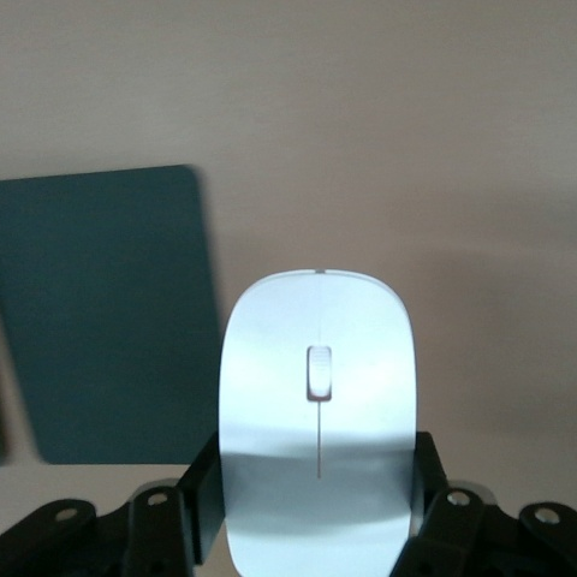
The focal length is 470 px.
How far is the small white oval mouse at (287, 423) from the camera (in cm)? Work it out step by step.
Physical span: about 5.6 cm
Opposite edges: (219, 423), (415, 423)
Span in the image = 415 - 219 = 196 px
Depth = focal length * physical span / span in the image = 470 * 5.6 / 196 = 13.4 cm
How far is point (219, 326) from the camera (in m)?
0.305
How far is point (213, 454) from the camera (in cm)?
14.0
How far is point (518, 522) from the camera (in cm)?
11.0
